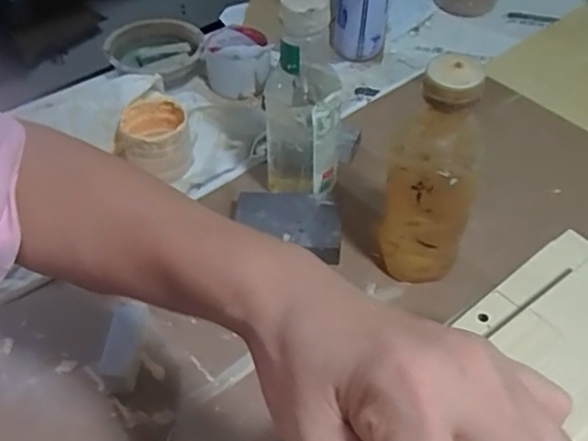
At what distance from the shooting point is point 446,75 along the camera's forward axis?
409mm

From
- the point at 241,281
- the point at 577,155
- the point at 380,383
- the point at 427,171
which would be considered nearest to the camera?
the point at 380,383

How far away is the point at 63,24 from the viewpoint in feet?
5.211

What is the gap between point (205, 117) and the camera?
0.712 metres

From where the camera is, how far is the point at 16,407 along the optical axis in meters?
0.464

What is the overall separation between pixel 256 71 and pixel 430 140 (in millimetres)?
358

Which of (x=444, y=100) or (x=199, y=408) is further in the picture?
(x=199, y=408)

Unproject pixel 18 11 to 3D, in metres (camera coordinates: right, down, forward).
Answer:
(-0.513, -0.390, 1.122)

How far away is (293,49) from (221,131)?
8.74 inches

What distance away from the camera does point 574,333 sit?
0.267 meters

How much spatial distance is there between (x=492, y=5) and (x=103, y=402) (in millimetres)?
752

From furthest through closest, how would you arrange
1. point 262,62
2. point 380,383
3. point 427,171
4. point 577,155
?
point 262,62 > point 577,155 > point 427,171 > point 380,383

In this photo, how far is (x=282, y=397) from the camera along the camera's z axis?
0.205 meters

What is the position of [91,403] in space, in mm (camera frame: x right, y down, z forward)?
(-160, 145, 468)

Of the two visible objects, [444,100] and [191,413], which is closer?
[444,100]

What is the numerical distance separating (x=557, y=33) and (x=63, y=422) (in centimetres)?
79.0

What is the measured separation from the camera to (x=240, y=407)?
46.7cm

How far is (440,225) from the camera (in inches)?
18.94

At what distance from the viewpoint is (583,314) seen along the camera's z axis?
0.273 metres

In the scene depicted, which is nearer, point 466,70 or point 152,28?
point 466,70

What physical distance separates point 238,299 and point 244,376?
26.8 cm

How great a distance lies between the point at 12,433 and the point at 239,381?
0.581ft

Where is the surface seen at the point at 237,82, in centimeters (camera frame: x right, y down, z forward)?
(-7.2, -17.3, 76.4)
